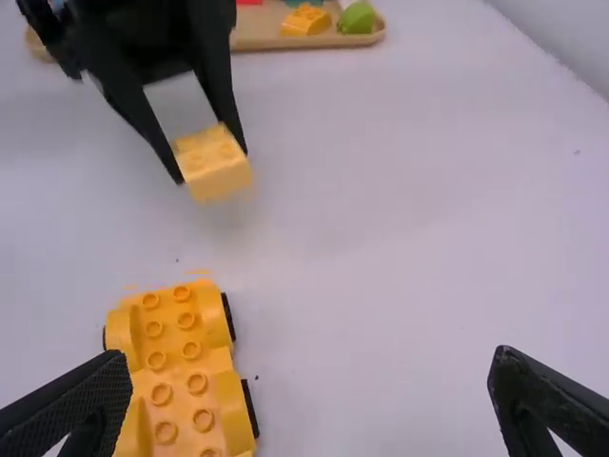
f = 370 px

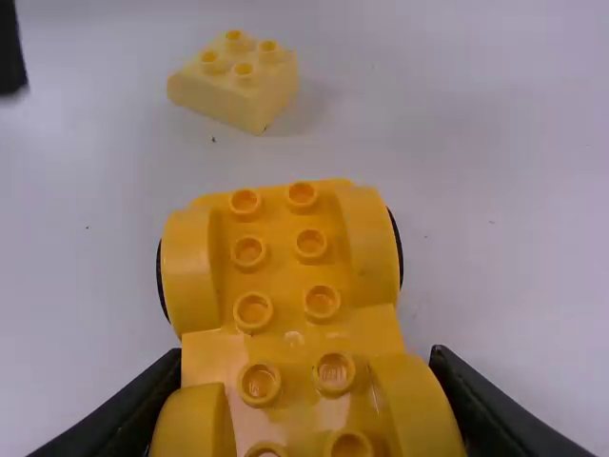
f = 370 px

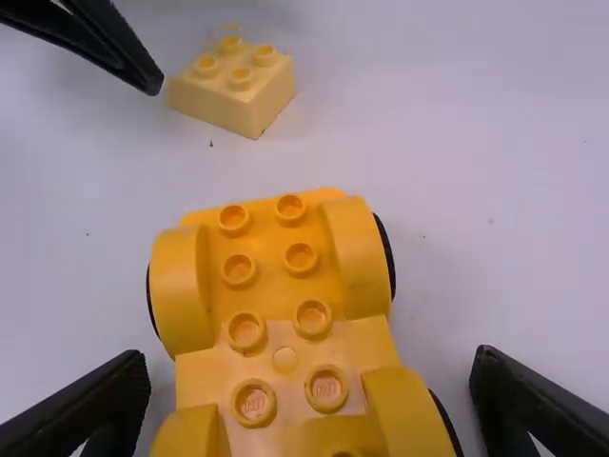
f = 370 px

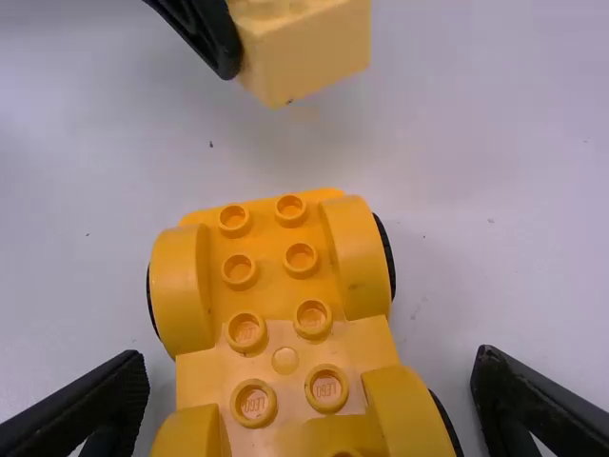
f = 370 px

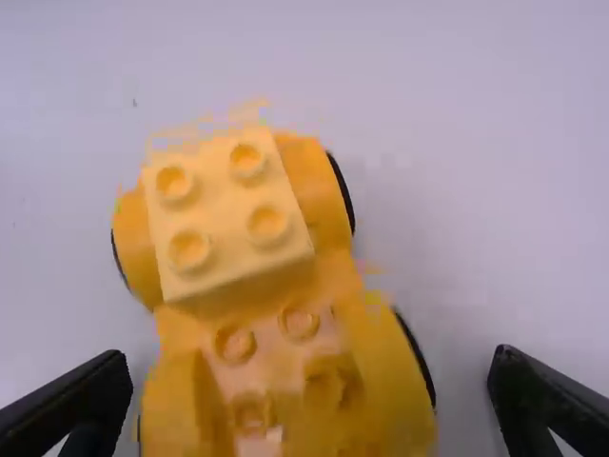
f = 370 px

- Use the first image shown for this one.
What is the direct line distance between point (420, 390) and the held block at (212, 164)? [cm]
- Somewhere around 15.9cm.
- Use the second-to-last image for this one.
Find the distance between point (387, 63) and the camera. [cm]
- Somewhere near 17.6cm.
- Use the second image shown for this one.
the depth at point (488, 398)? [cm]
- It's roughly 6.6cm from the lens.
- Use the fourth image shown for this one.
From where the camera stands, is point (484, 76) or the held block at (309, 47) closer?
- The nearer one is the held block at (309, 47).
